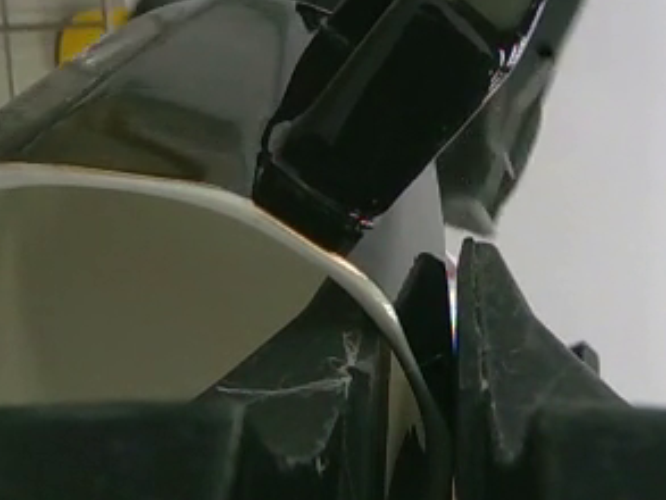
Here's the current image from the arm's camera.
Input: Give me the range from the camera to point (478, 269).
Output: 121 millimetres from the camera.
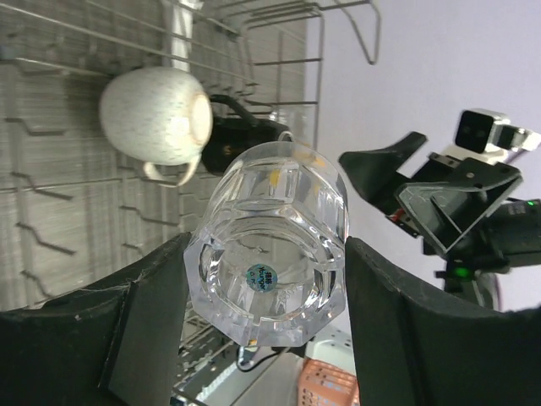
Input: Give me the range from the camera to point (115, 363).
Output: 72 millimetres from the camera.
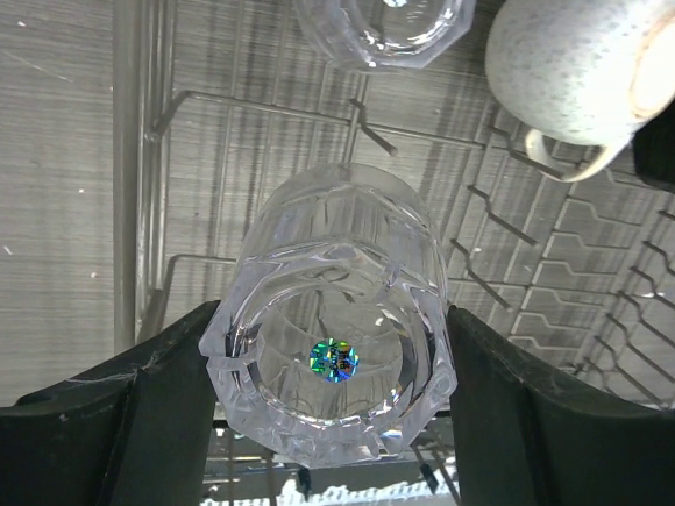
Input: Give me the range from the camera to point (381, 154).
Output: 349 millimetres from the camera.
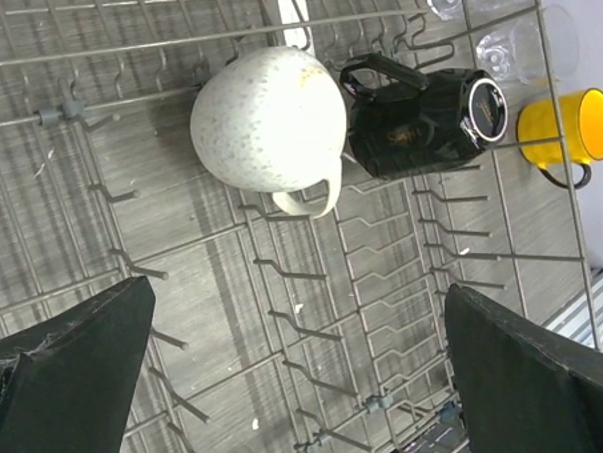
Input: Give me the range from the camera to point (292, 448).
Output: 470 millimetres from the camera.
